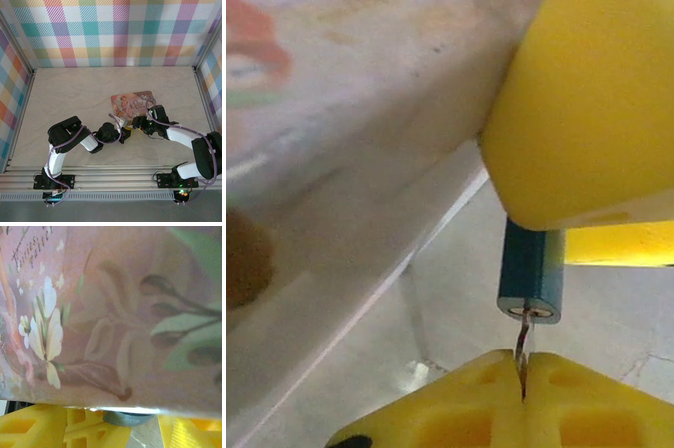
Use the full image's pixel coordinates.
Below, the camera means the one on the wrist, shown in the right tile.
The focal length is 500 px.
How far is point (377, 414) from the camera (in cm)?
6.9
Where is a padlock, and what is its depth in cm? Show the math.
Position in the image: (531, 274)
Opposite edges: (500, 270), (563, 277)
Span in pixels = √((563 - 500)² + (277 - 270)²) = 63 px
Physical span ≈ 1.2 cm
Depth = focal length · physical span / span in pixels = 500 · 1.2 / 63 = 9.5 cm
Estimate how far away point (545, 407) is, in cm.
7.1
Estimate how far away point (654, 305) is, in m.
0.165
